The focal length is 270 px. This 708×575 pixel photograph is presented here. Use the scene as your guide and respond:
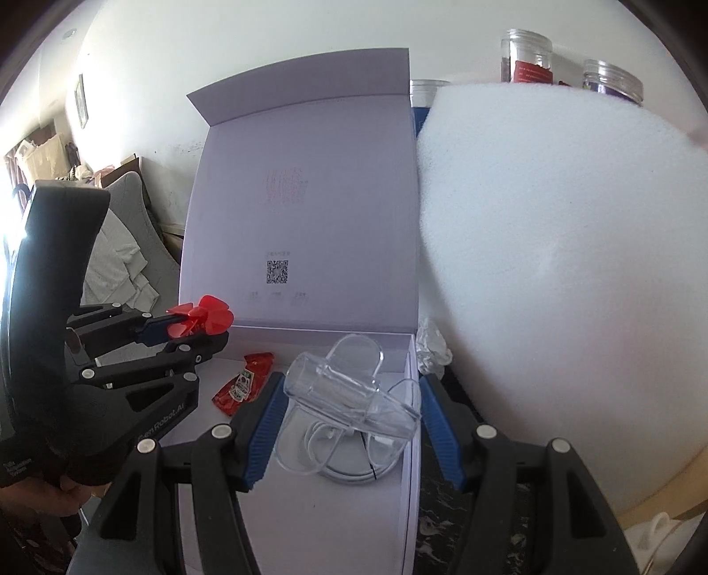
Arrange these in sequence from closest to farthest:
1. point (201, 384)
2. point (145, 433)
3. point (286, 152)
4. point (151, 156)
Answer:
point (145, 433), point (286, 152), point (201, 384), point (151, 156)

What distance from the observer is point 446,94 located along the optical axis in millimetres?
163

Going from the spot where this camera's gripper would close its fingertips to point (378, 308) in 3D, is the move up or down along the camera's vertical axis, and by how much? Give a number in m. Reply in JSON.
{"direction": "up", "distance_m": 0.034}

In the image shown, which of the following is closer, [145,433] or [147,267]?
[145,433]

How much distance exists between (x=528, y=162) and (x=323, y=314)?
0.580ft

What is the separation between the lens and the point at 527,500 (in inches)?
5.41

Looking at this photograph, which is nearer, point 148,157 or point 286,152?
point 286,152

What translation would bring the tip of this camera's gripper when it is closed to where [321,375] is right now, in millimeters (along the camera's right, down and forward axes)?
(-15, -5, -9)

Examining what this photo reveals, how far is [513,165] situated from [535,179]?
0.71 inches

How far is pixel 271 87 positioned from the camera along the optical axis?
0.191 metres

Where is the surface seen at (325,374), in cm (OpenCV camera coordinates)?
(-1.2, 3.1, 12.1)

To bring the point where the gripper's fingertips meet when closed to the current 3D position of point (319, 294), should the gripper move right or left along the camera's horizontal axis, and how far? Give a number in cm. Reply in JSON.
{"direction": "left", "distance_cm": 2.6}

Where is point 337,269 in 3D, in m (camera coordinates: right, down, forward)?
(-0.011, -0.028, 0.205)

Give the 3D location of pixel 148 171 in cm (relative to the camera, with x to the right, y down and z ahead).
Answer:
(-74.2, -48.9, 69.0)

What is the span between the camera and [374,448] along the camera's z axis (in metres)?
0.188

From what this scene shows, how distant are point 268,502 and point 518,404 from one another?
7.82 inches

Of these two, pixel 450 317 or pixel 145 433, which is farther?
pixel 450 317

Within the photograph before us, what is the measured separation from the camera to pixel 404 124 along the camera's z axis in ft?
0.651

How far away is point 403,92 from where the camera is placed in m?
0.196

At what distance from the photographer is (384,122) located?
0.201m

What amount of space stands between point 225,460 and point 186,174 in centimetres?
80.3

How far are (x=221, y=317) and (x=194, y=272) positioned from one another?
0.095 m

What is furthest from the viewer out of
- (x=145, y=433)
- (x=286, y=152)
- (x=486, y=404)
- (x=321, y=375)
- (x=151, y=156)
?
(x=151, y=156)

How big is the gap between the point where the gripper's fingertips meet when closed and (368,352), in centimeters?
1.8

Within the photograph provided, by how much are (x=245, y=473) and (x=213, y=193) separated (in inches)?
9.90

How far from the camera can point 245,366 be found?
0.234 m

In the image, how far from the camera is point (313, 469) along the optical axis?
0.592ft
